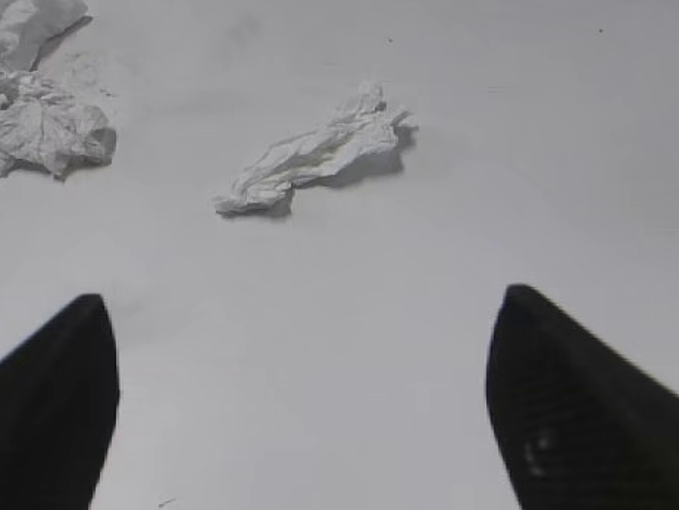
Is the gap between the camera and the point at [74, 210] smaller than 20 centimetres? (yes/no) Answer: no
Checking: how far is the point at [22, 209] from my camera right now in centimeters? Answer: 38.5 centimetres
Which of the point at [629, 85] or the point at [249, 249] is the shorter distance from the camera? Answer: the point at [249, 249]
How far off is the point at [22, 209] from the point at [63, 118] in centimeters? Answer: 5.6 centimetres
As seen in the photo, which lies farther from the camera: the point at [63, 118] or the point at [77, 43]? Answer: the point at [77, 43]
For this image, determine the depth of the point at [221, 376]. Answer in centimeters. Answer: 33.3 centimetres
